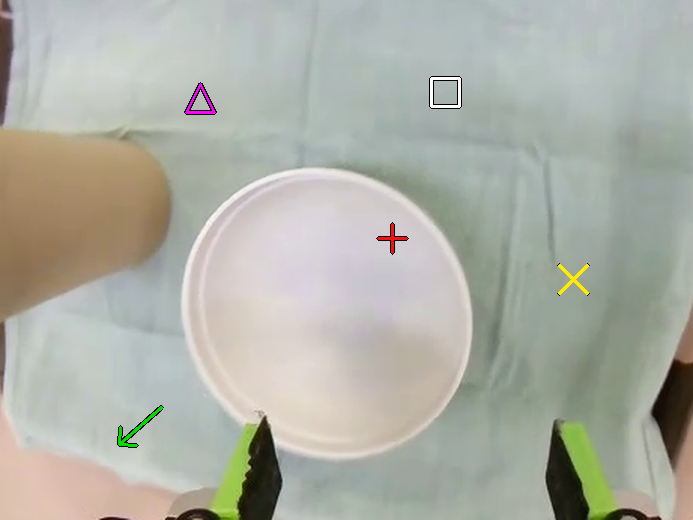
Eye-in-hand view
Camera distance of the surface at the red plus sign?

23.4 centimetres

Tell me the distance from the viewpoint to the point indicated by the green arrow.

28.2 centimetres

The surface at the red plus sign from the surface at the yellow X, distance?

8.1 centimetres

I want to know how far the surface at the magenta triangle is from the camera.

25.3 centimetres

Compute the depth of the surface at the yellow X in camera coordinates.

22.3 centimetres

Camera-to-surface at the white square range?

22.4 centimetres

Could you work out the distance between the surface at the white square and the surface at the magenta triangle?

11.7 centimetres

